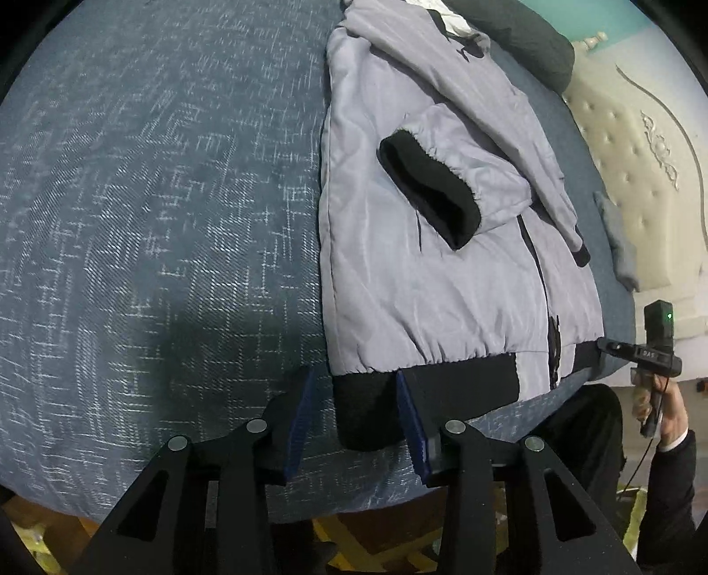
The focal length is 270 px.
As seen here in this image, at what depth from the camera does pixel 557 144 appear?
504mm

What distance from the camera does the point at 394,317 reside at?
14.0 cm

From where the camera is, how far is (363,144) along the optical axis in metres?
0.146

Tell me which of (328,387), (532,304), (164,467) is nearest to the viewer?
(164,467)

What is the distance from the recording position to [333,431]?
12.7cm

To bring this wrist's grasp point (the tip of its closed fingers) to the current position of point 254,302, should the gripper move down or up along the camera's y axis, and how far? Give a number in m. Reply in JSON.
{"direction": "up", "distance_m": 0.033}

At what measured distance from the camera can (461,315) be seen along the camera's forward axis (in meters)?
0.159

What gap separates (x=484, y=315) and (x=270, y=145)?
0.172 m

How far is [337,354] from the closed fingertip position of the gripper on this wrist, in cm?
1.1

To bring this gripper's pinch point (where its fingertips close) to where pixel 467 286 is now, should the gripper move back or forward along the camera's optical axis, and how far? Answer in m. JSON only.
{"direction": "forward", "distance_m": 0.037}

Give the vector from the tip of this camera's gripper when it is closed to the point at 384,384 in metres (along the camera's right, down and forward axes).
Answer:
(0.015, 0.008, 0.001)

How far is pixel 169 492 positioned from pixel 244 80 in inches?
8.85

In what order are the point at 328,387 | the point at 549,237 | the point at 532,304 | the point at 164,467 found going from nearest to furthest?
the point at 164,467
the point at 328,387
the point at 532,304
the point at 549,237

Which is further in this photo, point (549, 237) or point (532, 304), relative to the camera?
point (549, 237)

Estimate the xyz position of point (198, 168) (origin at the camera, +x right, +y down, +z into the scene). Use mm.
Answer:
(-84, -70, 116)

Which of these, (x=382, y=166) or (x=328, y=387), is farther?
(x=382, y=166)

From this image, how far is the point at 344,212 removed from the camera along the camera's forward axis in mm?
138

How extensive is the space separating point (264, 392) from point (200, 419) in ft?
0.114

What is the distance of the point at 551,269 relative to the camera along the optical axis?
239 mm

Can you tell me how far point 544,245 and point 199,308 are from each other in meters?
0.323

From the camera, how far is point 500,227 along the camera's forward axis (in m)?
0.213

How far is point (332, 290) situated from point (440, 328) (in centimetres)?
6.5

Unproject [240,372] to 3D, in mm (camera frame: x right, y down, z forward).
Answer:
(-52, 33, 113)

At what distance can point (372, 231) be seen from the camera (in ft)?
0.466

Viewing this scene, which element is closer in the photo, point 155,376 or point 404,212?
point 155,376

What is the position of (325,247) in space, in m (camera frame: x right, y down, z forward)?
(-0.015, -0.026, 0.138)

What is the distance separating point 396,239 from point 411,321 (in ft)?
0.155
